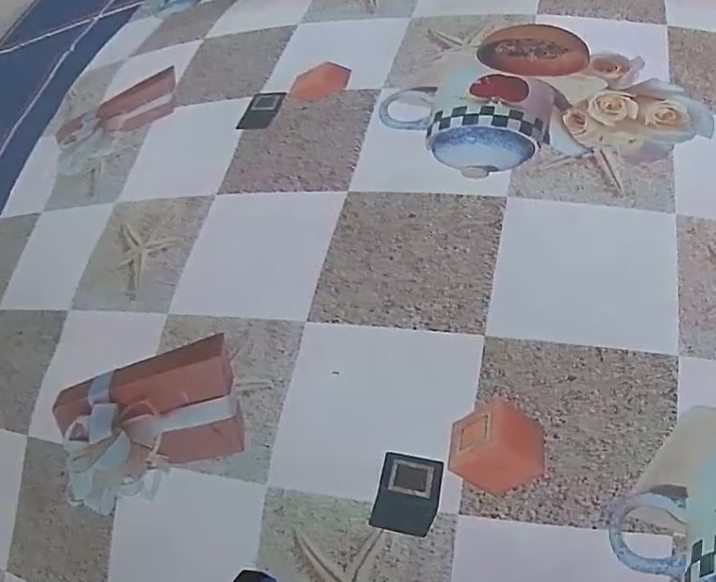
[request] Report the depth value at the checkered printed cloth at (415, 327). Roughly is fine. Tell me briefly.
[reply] 200 millimetres or so.
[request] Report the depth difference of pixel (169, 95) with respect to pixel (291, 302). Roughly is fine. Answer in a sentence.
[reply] I'd say 96 millimetres.
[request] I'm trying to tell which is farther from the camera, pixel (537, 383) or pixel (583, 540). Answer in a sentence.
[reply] That would be pixel (537, 383).
